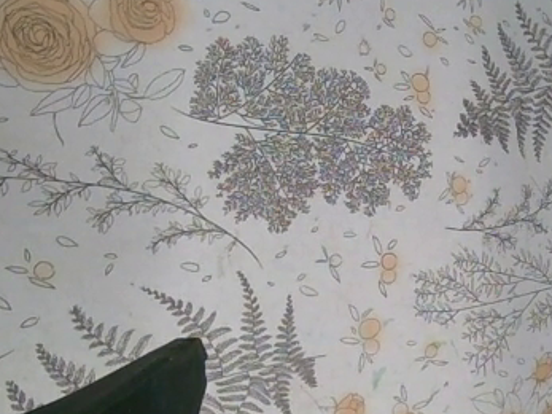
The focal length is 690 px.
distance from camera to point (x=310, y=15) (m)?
0.338 meters

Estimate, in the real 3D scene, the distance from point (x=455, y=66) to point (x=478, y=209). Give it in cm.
8.0 centimeters

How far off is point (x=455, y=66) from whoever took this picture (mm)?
370 millimeters

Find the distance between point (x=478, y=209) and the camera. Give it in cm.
37.8 centimeters

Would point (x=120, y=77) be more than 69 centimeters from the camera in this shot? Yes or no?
no

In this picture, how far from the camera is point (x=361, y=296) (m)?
0.351 meters

